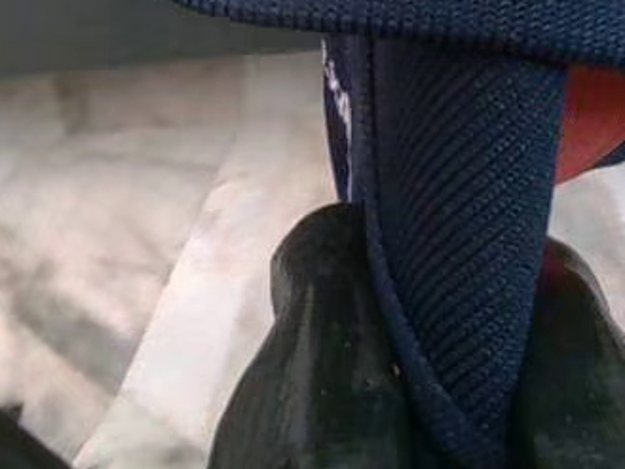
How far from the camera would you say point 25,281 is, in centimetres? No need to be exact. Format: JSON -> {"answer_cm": 105}
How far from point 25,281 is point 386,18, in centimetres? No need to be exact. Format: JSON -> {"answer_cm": 107}
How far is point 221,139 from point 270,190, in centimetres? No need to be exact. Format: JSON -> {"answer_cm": 13}
